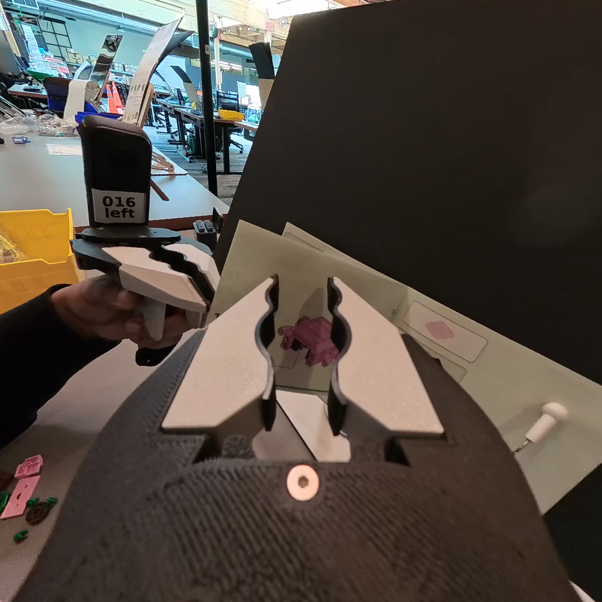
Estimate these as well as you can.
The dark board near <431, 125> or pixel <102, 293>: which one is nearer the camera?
dark board near <431, 125>
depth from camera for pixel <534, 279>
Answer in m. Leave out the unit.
0.152
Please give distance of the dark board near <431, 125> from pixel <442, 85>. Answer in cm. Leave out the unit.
2.5
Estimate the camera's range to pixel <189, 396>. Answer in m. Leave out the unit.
0.070
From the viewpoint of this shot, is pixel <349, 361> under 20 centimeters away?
yep
